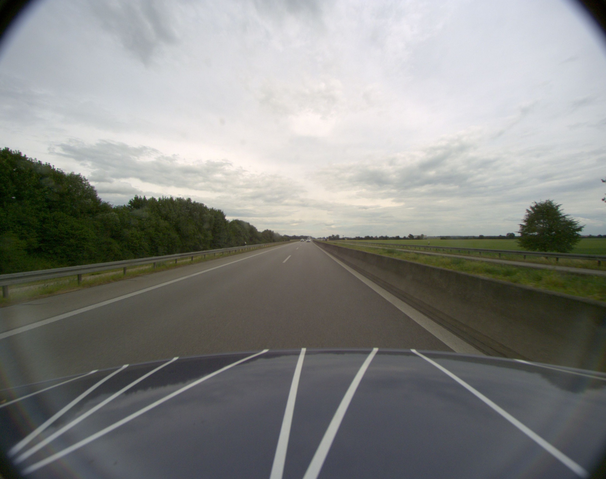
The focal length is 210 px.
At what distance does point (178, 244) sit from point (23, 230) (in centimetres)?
2332

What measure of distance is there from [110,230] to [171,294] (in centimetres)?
4236

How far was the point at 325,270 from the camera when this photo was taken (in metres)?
10.9

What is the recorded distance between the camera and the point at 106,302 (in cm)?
612

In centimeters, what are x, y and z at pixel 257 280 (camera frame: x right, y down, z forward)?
(-196, 159, 884)

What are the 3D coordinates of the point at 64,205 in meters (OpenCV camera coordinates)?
(-34.95, -5.29, 31.00)

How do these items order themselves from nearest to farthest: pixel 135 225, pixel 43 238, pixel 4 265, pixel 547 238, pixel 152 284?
pixel 152 284, pixel 4 265, pixel 547 238, pixel 43 238, pixel 135 225

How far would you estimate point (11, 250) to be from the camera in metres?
20.5

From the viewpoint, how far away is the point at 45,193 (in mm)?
29929

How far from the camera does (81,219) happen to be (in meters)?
32.6

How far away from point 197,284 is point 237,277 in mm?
1723

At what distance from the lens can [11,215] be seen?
24.2m

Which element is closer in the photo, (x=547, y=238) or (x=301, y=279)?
(x=301, y=279)

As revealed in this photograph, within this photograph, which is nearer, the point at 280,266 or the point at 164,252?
the point at 280,266

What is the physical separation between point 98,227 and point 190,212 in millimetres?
25712

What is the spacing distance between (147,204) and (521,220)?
66.6m

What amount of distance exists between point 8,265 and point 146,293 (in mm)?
26148

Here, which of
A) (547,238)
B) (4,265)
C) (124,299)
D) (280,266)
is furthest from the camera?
(547,238)

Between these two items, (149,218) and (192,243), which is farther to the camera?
(192,243)

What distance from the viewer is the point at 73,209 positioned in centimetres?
3262

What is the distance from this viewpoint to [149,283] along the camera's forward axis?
28.5 ft

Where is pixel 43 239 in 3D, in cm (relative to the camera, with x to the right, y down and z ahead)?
(-3211, -25, 2619)

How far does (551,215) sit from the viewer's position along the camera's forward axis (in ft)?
77.8
